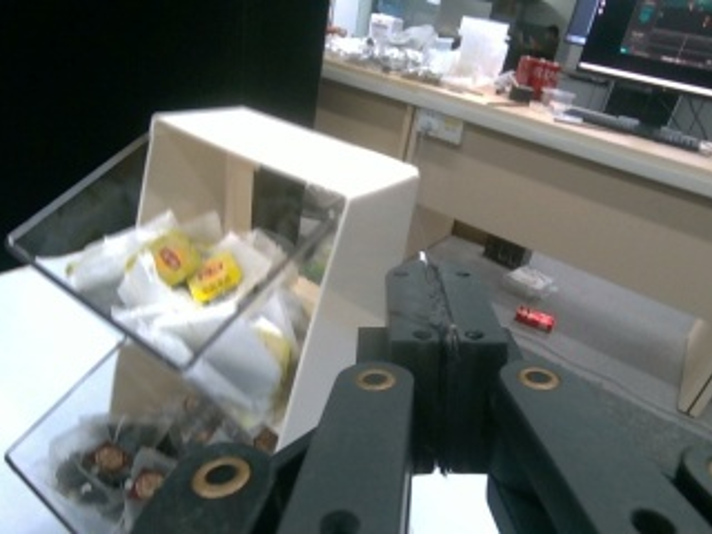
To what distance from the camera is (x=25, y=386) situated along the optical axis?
0.415 meters

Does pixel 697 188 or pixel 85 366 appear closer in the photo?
pixel 85 366

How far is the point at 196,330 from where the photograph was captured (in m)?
0.206

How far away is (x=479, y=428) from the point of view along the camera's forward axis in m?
0.083

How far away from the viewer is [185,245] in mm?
265

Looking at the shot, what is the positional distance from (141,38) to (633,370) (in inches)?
70.31

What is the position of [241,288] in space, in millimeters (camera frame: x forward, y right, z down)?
(262, -61, 11)

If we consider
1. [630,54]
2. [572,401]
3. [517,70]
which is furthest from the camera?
[517,70]

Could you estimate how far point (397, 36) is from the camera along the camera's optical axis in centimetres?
171.7

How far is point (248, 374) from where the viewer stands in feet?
0.738

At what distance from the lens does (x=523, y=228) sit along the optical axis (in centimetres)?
157.2

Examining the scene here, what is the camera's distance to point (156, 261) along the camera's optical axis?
25.1cm

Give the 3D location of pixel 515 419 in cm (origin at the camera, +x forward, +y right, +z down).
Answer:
(6.5, 2.2, 2.1)

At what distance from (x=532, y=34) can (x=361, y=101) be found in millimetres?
3050

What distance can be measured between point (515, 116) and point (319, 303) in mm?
1397

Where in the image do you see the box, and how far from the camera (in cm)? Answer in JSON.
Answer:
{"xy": [248, 212], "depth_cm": 33.6}

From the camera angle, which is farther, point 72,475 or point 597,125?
point 597,125

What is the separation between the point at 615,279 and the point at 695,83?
0.679m
